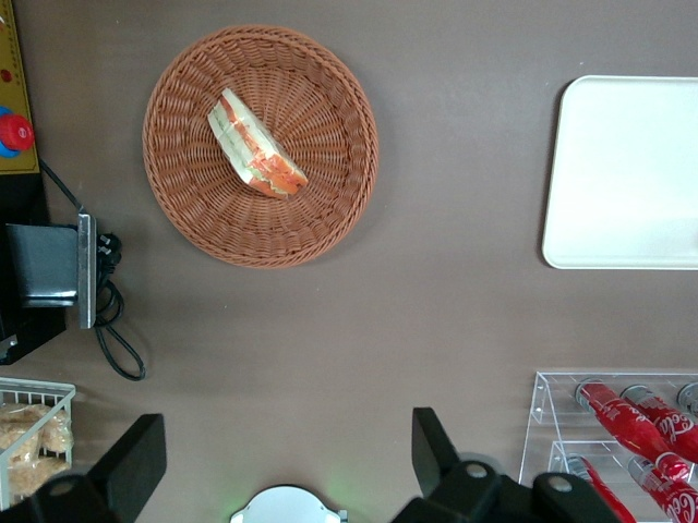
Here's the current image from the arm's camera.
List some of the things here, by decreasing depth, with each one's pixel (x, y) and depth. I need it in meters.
clear acrylic organizer: [557, 427], 0.690 m
white wire basket: [57, 396], 0.647 m
packaged bread: [56, 436], 0.629 m
packaged bread: [25, 479], 0.626 m
white rectangular tray: [624, 184], 0.598 m
red coca-cola bottle: [678, 429], 0.588 m
red coca-cola bottle: [635, 432], 0.565 m
round wicker basket: [311, 102], 0.549 m
red coca-cola bottle: [678, 500], 0.527 m
wrapped sandwich: [259, 160], 0.466 m

